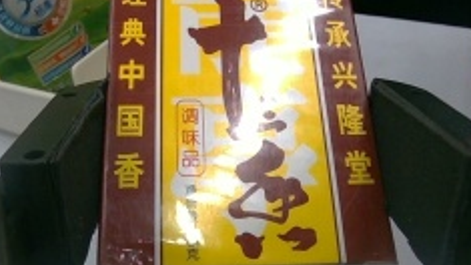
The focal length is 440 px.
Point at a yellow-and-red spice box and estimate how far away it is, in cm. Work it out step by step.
Position in the image: (243, 177)
Opposite edges: (109, 83), (365, 83)
Size in the image = 365 - 109 = 256 px
True size ≈ 5.4 cm
Distance from the camera = focal length · true size / size in the image = 440 · 5.4 / 256 = 9.3 cm
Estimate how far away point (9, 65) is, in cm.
23.1
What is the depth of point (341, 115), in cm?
9.1
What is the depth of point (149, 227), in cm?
8.1
